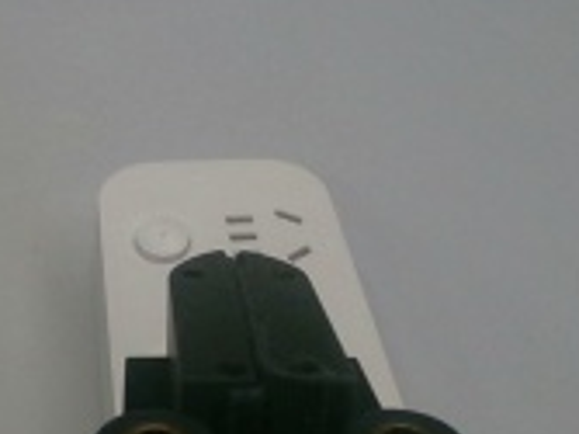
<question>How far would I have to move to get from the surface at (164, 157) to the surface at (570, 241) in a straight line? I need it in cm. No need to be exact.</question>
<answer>My estimate is 14 cm.</answer>
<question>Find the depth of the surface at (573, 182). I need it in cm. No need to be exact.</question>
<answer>The surface at (573, 182) sits about 31 cm away.</answer>
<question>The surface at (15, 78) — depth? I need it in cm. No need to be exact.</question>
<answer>About 29 cm from the camera.</answer>
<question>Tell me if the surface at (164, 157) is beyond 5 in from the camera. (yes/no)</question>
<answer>Yes.</answer>
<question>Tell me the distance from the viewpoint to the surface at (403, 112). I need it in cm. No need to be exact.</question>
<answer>Estimated at 32 cm.</answer>
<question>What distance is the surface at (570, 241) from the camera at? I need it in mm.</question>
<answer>Maybe 281 mm.</answer>
